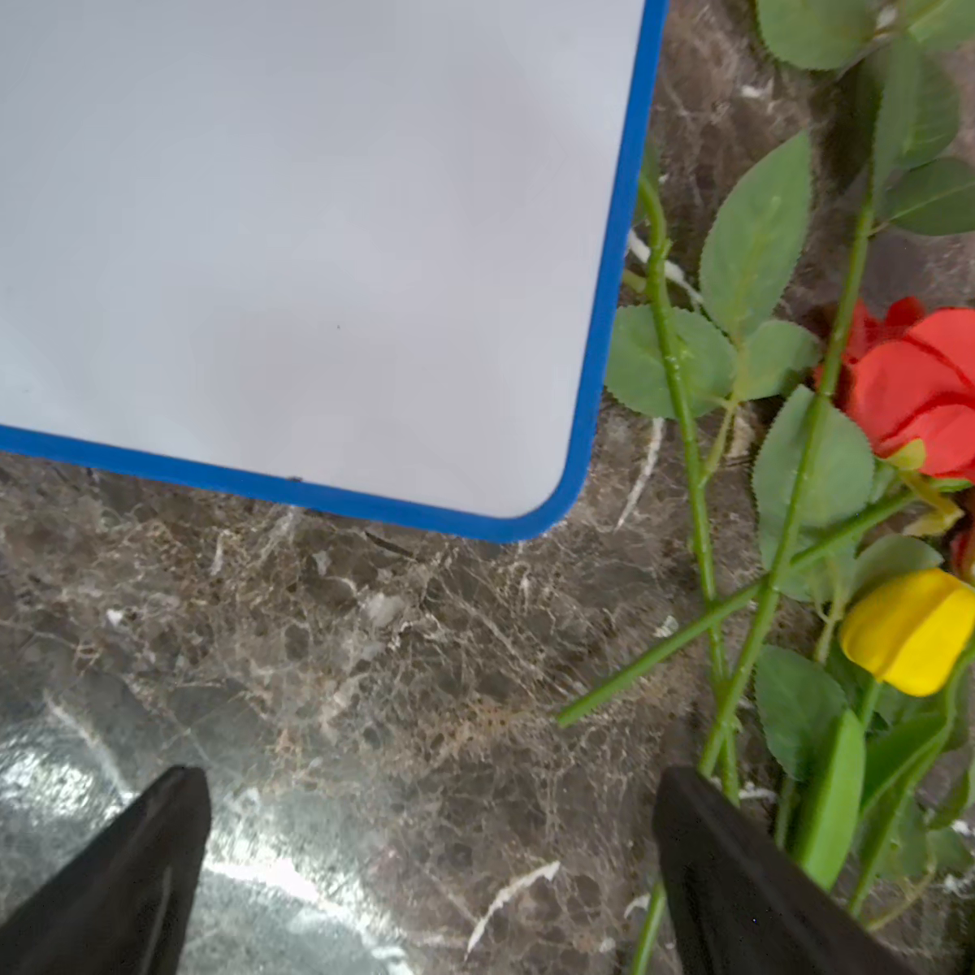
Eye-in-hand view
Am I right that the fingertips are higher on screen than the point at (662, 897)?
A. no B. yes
B.
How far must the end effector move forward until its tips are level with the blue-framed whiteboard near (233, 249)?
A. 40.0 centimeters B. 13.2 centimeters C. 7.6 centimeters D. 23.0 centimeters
C.
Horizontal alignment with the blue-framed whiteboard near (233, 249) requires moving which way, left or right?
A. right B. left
B.
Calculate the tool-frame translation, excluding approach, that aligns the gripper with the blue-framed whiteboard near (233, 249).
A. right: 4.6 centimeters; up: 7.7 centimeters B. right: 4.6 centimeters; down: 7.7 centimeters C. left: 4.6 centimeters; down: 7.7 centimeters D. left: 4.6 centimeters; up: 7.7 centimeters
D.
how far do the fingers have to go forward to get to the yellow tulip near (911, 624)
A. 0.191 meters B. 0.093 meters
B.
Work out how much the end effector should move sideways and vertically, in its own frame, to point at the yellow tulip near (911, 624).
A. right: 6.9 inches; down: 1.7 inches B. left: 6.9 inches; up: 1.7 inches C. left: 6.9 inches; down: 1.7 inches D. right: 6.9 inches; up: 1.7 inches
A.
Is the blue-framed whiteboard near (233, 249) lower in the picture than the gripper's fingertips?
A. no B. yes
A.
